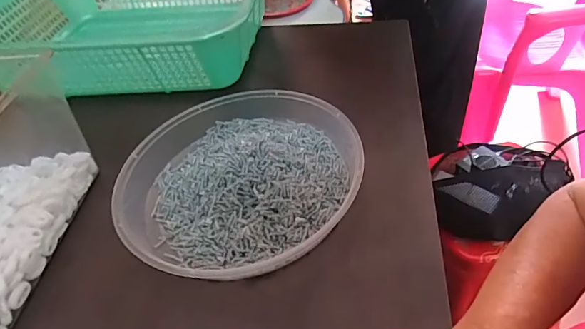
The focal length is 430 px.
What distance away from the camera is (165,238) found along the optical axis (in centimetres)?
43.6

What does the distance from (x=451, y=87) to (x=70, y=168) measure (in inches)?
30.00

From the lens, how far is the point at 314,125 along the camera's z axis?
1.663 feet

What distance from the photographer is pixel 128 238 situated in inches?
15.70

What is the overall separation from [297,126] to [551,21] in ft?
2.330

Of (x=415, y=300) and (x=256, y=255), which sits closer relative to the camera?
(x=415, y=300)

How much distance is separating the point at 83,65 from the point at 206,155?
0.671 ft

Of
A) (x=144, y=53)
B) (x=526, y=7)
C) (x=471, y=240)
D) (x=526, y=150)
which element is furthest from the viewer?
(x=526, y=7)

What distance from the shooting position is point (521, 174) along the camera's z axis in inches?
27.13

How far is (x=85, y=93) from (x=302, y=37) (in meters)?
0.327

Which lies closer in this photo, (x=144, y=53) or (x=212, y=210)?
(x=212, y=210)

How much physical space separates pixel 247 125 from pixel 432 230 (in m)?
0.250

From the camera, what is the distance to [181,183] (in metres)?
0.471

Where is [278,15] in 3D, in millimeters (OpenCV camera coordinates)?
(-27, -323, 928)

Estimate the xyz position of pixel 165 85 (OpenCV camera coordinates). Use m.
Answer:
(-0.160, -0.105, 0.591)

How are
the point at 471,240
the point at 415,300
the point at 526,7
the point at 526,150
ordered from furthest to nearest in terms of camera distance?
the point at 526,7, the point at 526,150, the point at 471,240, the point at 415,300

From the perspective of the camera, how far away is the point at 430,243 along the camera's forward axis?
380 millimetres

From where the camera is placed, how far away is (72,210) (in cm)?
48.0

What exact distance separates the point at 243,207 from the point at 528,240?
0.837 feet

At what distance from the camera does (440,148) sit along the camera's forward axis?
0.991m

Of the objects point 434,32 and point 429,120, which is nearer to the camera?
point 434,32

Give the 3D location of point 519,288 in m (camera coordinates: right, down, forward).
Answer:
(0.166, 0.092, 0.301)

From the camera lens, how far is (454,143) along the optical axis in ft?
3.251
